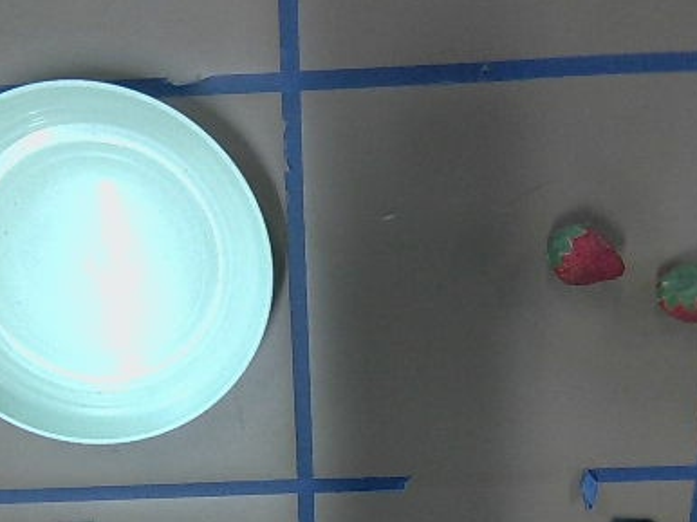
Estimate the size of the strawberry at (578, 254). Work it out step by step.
Actual span ~ 3.5 cm
Opposite edges: (548, 254), (618, 254)
Span in pixels = 618 - 548 = 70 px
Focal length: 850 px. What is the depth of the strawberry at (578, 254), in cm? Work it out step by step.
Depth = focal length * actual span / span in pixels = 850 * 3.5 / 70 = 42.5 cm
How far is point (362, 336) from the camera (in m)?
0.48
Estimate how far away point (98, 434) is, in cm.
48.0
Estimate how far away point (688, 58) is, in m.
0.43
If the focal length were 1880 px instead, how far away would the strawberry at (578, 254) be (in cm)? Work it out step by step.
Depth = focal length * actual span / span in pixels = 1880 * 3.5 / 70 = 94.0 cm
